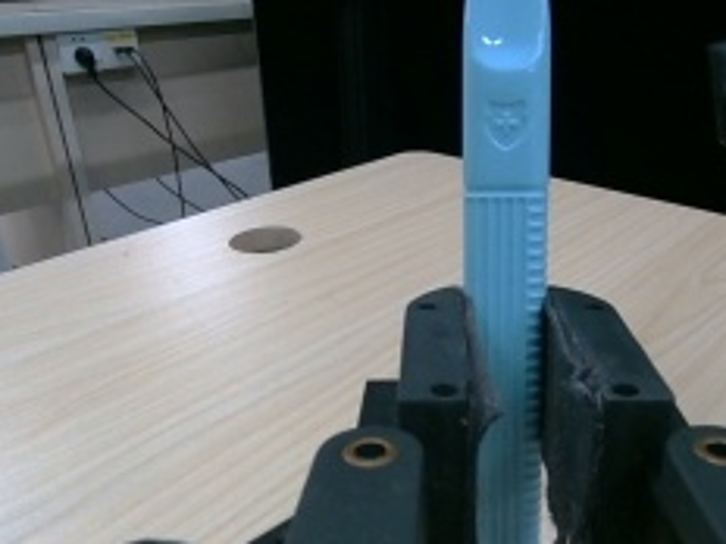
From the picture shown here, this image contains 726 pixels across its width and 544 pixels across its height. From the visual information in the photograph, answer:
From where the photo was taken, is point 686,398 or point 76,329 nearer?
point 686,398

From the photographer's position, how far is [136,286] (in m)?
0.428

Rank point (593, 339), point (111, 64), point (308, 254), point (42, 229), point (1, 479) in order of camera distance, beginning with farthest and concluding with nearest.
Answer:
point (42, 229), point (111, 64), point (308, 254), point (1, 479), point (593, 339)

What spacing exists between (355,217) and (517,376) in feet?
1.421

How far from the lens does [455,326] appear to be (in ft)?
0.285

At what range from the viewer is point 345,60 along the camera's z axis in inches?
57.29

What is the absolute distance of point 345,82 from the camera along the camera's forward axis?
1477 millimetres

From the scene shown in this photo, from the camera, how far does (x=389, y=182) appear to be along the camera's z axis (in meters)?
0.601

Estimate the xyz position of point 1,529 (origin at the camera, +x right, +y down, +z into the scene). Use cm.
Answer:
(-12.4, 9.0, 24.9)

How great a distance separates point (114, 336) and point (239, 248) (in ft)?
0.412

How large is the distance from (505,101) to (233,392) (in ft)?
0.854

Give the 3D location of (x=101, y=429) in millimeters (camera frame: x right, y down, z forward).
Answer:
(-109, 67, 299)

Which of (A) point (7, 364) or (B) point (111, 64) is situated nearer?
(A) point (7, 364)

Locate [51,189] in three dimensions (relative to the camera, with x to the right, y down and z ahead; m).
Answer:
(-0.693, -0.185, 1.637)

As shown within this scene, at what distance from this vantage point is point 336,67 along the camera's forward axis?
147.7 cm

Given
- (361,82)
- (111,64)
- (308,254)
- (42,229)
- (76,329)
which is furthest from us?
(42,229)

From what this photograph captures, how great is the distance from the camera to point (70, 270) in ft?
1.494

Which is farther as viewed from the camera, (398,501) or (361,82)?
(361,82)

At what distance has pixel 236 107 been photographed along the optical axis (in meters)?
1.857

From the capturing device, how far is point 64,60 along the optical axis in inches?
60.29

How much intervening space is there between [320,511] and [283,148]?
1.509 meters

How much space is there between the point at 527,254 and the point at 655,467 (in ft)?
0.101

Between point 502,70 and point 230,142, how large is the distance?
6.095ft
